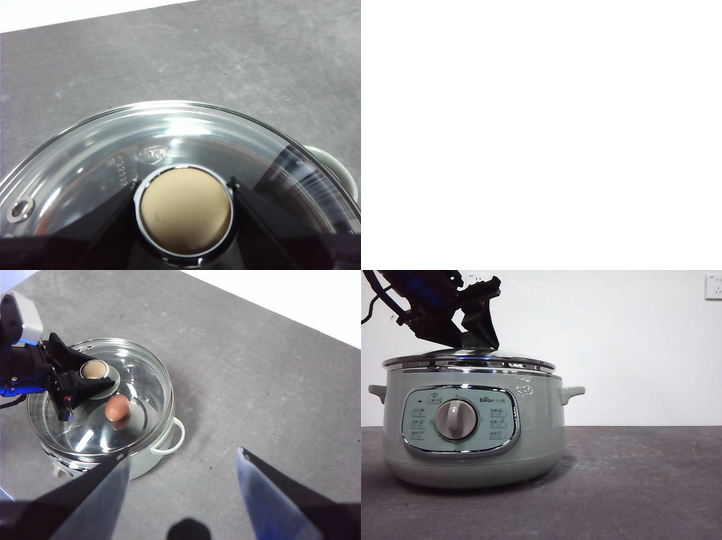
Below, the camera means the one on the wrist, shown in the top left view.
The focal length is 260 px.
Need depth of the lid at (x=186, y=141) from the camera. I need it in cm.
20 cm
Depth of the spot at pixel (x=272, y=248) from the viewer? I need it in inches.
3 in
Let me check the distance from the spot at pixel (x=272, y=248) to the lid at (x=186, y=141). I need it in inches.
5 in
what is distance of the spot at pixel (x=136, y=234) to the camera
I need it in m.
0.11 m
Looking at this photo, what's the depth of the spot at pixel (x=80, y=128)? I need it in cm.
19 cm
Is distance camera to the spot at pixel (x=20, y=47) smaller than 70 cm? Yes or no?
Yes
